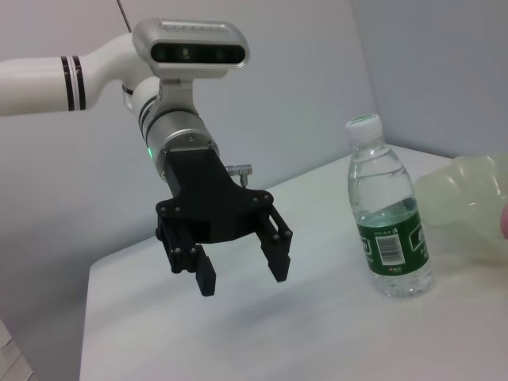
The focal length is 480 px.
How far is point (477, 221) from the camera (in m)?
0.556
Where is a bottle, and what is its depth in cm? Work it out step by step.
Position in the image: (379, 186)
Endpoints: (363, 116), (405, 296)
Size in pixels = √((405 - 363)² + (296 - 116)²) = 185 px
Physical size ≈ 18.1 cm
Depth = focal length · physical size / size in pixels = 480 · 18.1 / 185 = 47.0 cm
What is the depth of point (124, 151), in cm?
82.9
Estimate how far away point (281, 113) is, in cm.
90.8
